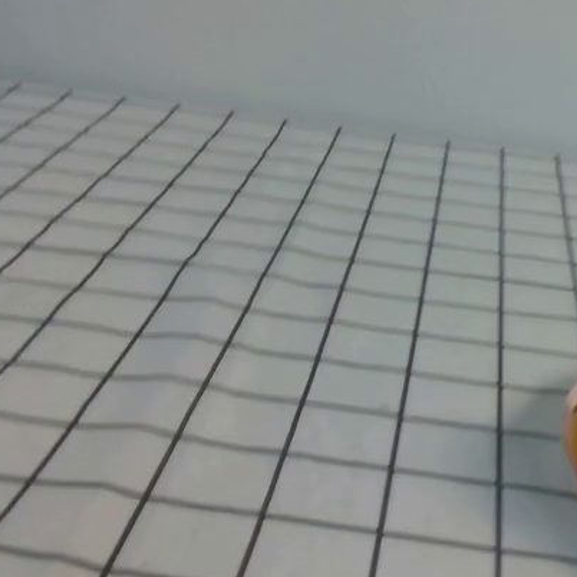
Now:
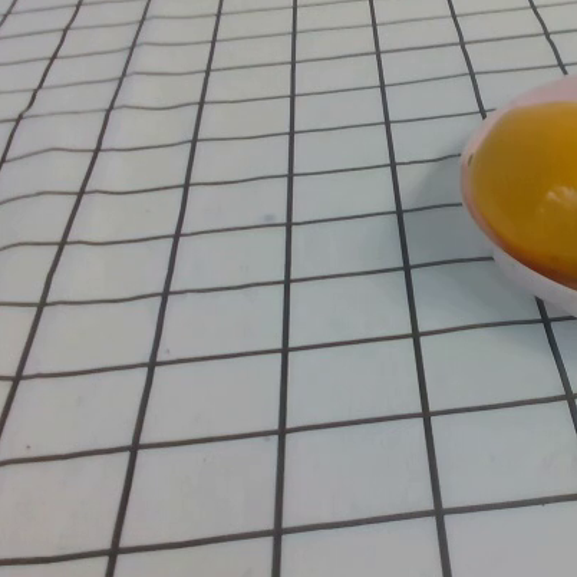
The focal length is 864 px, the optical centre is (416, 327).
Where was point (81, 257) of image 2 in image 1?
[217, 402]
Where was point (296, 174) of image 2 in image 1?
[413, 373]
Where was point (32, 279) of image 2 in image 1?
[173, 412]
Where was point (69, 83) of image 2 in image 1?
[231, 243]
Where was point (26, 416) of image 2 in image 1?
[146, 536]
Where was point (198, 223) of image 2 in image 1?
[322, 395]
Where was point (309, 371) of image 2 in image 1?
[398, 560]
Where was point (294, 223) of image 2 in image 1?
[405, 417]
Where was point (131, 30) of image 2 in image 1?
[291, 208]
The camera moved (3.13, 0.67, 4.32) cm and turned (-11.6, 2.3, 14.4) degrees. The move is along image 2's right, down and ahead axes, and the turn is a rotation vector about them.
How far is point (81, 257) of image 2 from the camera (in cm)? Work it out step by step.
Match in image 1: (217, 402)
Lens distortion: small
With the camera's turn undone = (217, 402) rotated by (11.6, -2.3, -14.4) degrees = (184, 280)
Parallax in x = 184 - 81 = 103 px
Pixels from centre = 184 - 416 = -232 px
Depth = (focal length × move right - pixels from centre × move ahead) / parallax = (864 × 3.13 - (-232) × 4.32) / 103 = (2704.32 - (-1002.24)) / 103 = 3706.56 / 103 = 36.0 cm
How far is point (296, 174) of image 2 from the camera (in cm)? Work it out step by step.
Match in image 1: (413, 373)
Lens distortion: small
With the camera's turn undone = (413, 373) rotated by (11.6, -2.3, -14.4) degrees = (368, 203)
Parallax in x = 368 - 296 = 72 px
Pixels from centre = 368 - 416 = -48 px
Depth = (focal length × move right - pixels from centre × move ahead) / parallax = (864 × 3.13 - (-48) × 4.32) / 72 = (2704.32 - (-207.36)) / 72 = 2911.68 / 72 = 40.4 cm
